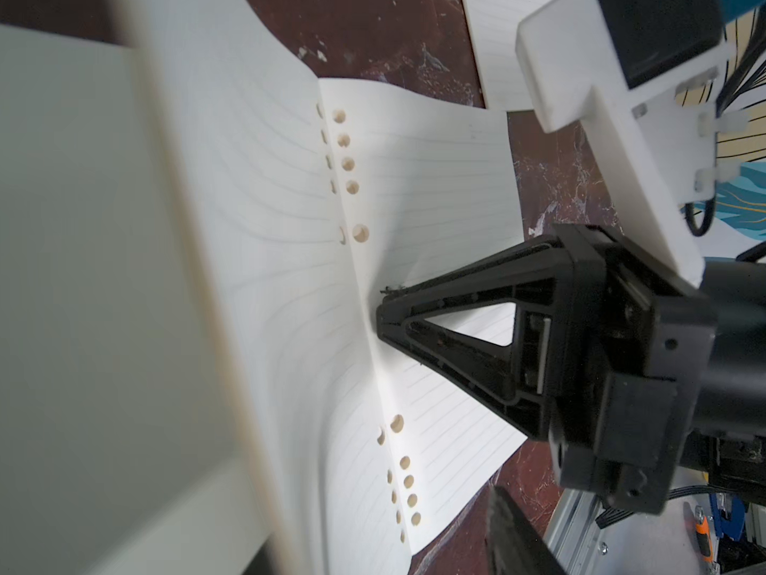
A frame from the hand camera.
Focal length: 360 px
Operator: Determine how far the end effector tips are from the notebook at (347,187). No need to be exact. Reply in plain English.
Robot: Roughly 0.12 m.
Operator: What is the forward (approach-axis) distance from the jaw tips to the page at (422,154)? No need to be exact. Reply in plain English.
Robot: 0.15 m or so.
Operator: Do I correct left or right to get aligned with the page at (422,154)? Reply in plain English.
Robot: right
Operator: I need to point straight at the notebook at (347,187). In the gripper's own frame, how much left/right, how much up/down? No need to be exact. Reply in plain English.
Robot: Move the gripper 0.02 m to the left and 0.06 m up.
